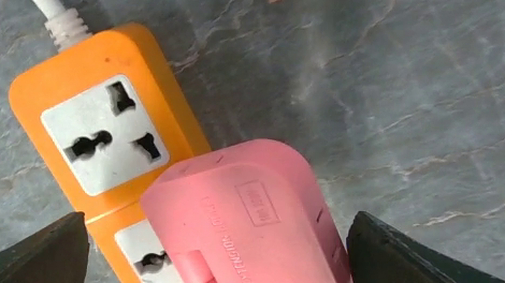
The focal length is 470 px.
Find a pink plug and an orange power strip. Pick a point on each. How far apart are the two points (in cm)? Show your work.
Pink plug: pixel (242, 253), depth ≈ 14.0 cm
Orange power strip: pixel (91, 124), depth ≈ 15.5 cm
Gap across the image ≈ 6.4 cm
Depth gap = 15.5 − 14.0 = 1.5 cm
Distance = √(gap across the image² + depth gap²) = √(6.4² + 1.5²) = 6.6 cm
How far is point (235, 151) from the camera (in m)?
0.135
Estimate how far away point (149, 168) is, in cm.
15.9
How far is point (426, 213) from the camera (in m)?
0.195
